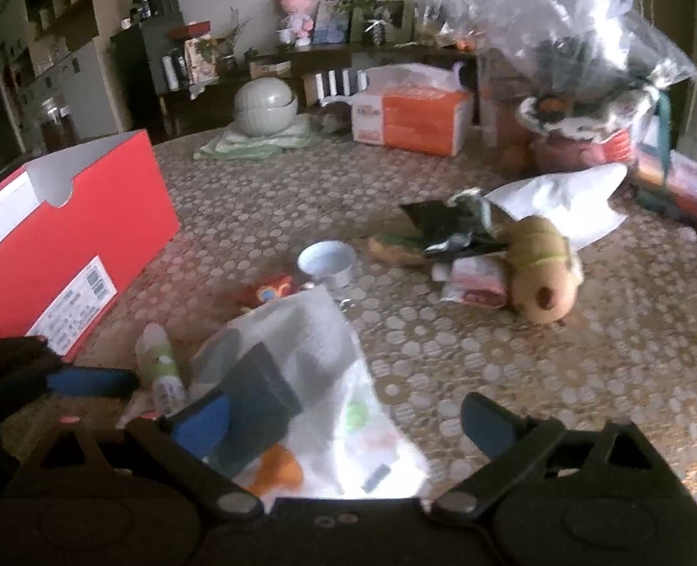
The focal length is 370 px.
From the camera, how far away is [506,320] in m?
0.221

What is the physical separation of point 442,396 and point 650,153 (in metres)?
0.399

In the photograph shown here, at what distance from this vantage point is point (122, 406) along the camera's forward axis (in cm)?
19.0

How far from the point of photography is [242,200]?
14.41 inches

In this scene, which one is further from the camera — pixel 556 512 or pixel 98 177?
pixel 98 177

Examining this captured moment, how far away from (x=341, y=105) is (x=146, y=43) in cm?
225.9

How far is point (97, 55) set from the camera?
1995 mm

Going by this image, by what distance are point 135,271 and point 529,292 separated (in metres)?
0.301

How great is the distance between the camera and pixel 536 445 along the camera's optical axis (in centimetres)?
7.1

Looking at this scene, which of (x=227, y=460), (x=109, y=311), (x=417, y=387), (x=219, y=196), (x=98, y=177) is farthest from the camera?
(x=219, y=196)

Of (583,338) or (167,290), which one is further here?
(167,290)

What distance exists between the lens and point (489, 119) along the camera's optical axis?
37.1cm

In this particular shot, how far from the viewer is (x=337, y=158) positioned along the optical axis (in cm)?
42.2

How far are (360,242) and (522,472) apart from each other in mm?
242

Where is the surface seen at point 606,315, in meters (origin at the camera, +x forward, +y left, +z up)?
(0.214, -0.179, -0.020)

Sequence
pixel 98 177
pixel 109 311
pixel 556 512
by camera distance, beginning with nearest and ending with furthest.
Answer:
pixel 556 512
pixel 98 177
pixel 109 311

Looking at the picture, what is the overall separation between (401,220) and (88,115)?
3535mm

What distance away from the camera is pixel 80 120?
2.580m

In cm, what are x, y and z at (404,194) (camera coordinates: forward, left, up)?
(34.6, -5.2, 8.4)

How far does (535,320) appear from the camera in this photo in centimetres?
20.2

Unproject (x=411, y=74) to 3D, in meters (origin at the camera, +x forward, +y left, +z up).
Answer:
(0.389, -0.073, 0.248)

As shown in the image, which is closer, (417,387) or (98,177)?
(417,387)

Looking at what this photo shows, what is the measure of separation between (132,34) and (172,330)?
8.681ft
